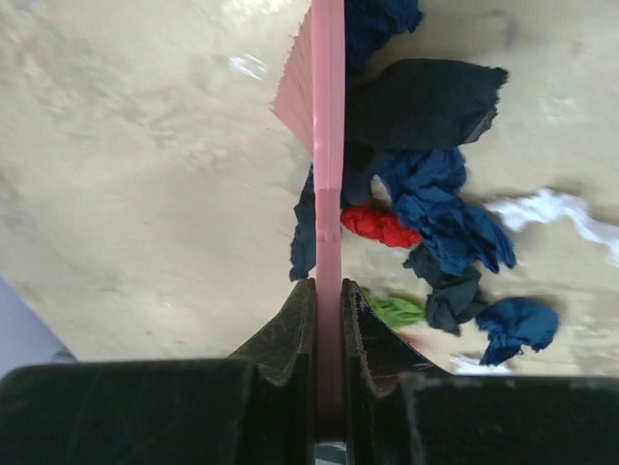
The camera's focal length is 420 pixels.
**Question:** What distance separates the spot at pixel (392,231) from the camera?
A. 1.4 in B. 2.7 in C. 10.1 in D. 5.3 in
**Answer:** C

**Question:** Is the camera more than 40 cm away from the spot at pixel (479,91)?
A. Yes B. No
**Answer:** B

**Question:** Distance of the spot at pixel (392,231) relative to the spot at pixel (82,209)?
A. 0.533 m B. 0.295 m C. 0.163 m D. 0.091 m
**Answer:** B

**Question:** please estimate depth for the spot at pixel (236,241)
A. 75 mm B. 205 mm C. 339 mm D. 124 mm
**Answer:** C

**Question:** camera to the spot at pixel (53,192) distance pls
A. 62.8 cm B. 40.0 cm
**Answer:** B

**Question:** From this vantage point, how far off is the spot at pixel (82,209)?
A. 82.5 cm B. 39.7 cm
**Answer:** B

